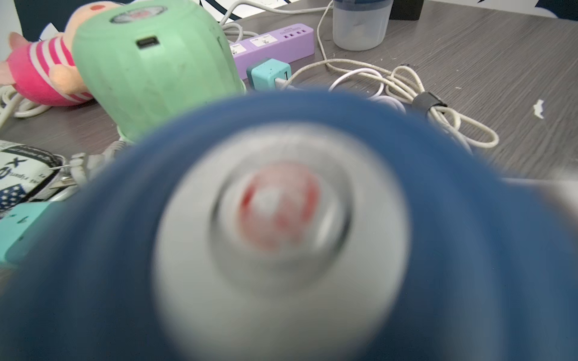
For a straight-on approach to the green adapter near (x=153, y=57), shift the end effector 7.0 centimetres left and 9.1 centimetres up.
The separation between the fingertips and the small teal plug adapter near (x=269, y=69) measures 22.3 centimetres.
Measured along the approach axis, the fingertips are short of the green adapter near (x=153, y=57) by 5.2 centimetres.
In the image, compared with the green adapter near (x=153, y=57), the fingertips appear lower.
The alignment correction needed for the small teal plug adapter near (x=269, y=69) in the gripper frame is 2.9 centimetres left and 8.3 centimetres up.
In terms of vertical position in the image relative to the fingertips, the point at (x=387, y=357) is further down.
